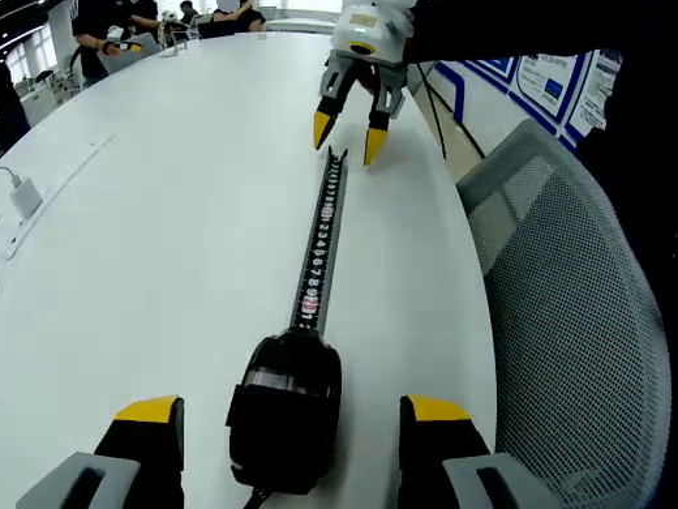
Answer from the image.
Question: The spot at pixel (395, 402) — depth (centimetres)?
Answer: 18.0 cm

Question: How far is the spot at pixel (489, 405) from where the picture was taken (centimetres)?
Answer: 18.7 cm

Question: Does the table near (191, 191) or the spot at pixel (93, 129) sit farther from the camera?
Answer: The spot at pixel (93, 129)

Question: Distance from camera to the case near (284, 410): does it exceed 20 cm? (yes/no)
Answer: No

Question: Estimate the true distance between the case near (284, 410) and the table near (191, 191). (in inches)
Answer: 10.8 in

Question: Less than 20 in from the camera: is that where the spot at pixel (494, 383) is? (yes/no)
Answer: Yes

